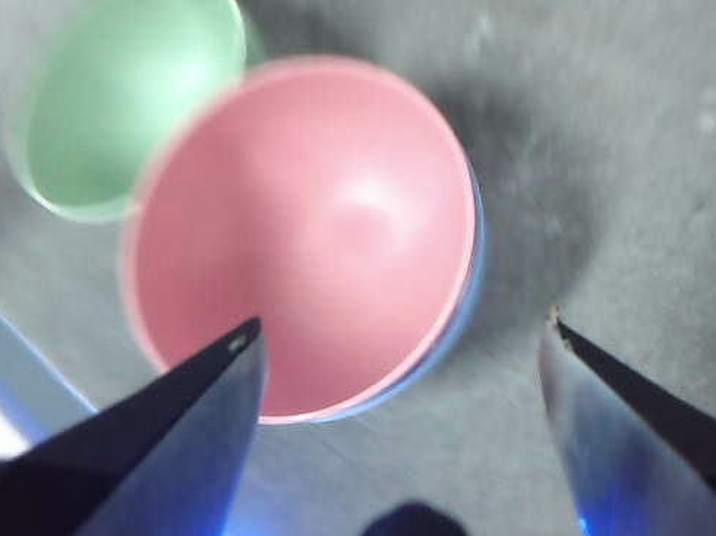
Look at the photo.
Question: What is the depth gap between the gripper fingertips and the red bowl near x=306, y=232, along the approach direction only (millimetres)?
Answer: 206 millimetres

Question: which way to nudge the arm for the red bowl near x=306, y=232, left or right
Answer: Left

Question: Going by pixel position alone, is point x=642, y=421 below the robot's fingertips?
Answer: Yes

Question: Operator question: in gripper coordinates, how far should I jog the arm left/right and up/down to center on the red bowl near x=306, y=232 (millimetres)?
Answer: Left: 51 millimetres; down: 66 millimetres

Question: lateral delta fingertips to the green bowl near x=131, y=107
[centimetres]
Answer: Left: 17.1 centimetres

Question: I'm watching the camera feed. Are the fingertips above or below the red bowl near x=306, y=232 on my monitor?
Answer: Below

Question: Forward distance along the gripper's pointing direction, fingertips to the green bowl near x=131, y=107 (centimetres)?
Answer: 29.6 centimetres

